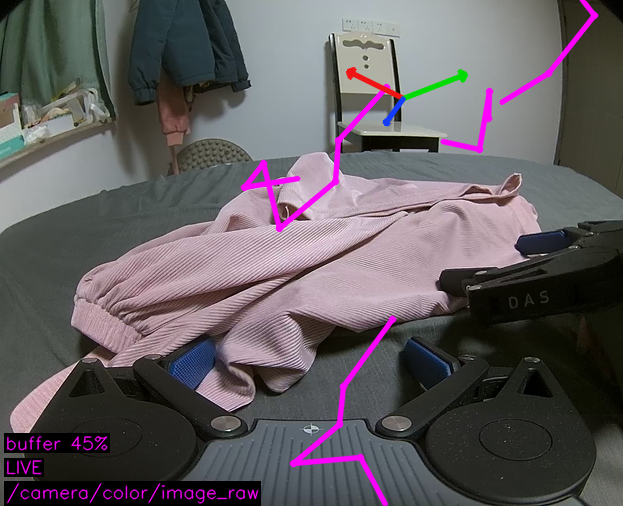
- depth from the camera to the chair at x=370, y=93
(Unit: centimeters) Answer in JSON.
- {"answer_cm": 128.3}
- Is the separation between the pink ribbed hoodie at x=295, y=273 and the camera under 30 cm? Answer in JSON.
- {"answer": true}
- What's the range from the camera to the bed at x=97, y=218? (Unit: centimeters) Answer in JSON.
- {"answer_cm": 29.8}
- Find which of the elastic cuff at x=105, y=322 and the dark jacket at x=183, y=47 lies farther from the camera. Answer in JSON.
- {"answer": "dark jacket"}
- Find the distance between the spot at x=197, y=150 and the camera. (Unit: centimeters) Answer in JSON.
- {"answer_cm": 139.2}
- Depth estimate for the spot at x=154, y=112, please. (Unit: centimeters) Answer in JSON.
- {"answer_cm": 116.2}
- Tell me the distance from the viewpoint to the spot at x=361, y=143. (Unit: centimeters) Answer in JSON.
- {"answer_cm": 108.1}
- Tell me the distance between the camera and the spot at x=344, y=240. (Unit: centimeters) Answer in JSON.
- {"answer_cm": 16.6}
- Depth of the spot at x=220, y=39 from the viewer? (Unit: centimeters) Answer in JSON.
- {"answer_cm": 92.7}
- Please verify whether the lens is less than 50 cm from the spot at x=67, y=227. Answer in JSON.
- {"answer": true}
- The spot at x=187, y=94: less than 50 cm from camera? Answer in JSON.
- {"answer": false}
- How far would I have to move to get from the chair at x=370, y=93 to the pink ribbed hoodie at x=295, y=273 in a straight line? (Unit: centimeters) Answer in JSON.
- {"answer_cm": 149.7}
